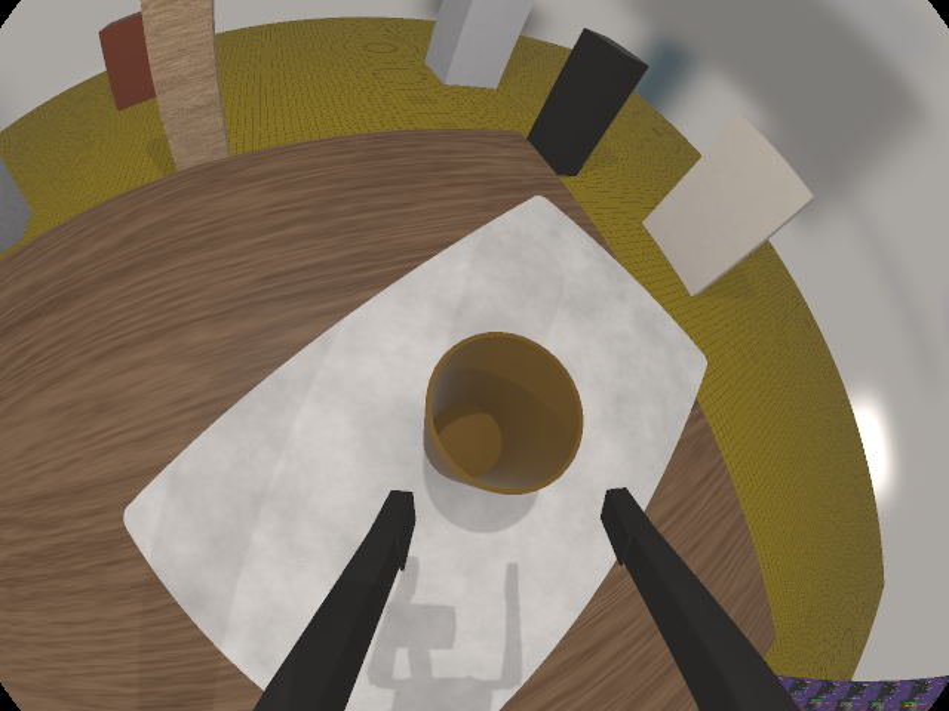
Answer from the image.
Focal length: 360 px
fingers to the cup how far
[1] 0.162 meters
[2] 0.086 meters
[1]
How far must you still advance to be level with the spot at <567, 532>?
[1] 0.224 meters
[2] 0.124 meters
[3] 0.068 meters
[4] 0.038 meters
[2]
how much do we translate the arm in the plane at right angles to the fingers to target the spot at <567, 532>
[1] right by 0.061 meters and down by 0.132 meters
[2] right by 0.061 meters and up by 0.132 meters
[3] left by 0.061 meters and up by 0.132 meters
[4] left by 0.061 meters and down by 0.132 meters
[1]
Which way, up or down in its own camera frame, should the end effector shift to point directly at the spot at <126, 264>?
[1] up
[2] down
[1]
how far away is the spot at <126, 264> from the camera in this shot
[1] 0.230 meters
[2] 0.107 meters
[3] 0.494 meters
[1]
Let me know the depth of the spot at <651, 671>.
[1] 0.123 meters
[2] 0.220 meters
[2]
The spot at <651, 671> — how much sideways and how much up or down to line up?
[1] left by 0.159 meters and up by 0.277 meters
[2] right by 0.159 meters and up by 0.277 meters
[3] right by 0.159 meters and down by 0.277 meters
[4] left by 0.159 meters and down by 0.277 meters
[3]
